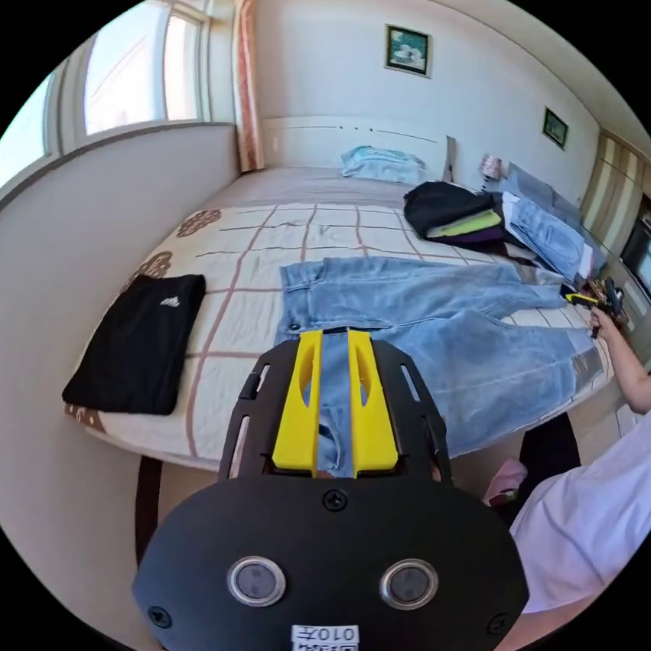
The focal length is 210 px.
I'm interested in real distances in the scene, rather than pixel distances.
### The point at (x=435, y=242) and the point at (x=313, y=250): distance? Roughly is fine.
50 cm

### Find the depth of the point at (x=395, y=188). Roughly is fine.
137 cm

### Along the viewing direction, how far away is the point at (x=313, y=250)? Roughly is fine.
66 cm

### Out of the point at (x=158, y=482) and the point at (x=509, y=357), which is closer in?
The point at (x=509, y=357)

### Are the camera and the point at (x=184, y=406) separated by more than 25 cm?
Yes

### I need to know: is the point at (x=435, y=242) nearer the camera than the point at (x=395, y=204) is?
Yes

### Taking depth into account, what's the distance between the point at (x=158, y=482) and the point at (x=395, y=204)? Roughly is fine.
191 cm

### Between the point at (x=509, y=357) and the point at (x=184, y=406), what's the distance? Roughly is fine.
67 cm

